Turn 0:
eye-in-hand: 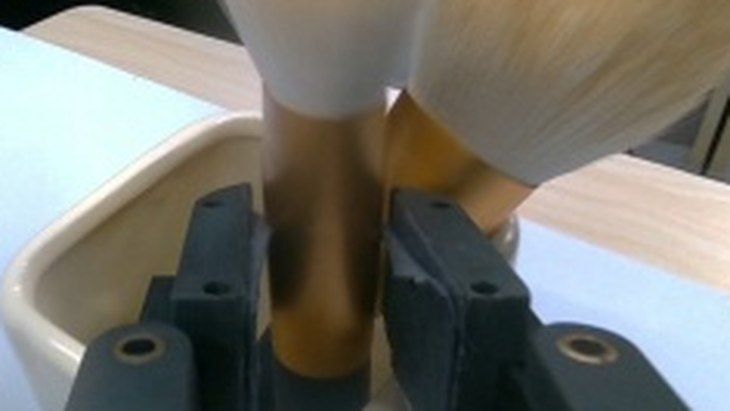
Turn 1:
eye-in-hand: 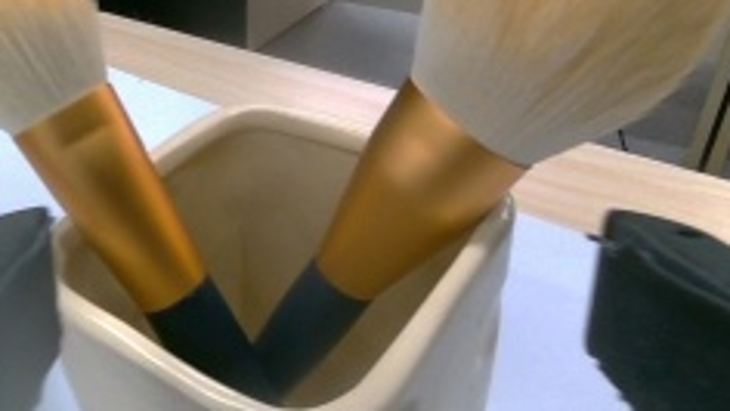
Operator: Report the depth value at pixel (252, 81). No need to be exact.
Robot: ~45 cm
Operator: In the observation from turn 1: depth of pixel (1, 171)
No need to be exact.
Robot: ~34 cm
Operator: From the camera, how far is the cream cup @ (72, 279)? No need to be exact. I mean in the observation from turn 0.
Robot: ~13 cm
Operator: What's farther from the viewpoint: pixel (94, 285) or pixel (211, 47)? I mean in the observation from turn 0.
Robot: Pixel (211, 47)
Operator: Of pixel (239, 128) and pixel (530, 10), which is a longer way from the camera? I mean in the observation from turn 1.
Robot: Pixel (239, 128)
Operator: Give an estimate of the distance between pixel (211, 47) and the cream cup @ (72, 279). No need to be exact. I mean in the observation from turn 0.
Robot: ~38 cm
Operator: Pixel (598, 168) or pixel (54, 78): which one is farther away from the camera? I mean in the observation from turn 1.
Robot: Pixel (598, 168)
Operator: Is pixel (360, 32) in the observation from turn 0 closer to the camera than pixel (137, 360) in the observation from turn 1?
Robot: Yes
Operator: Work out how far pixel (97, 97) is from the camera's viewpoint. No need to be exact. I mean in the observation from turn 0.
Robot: ~39 cm
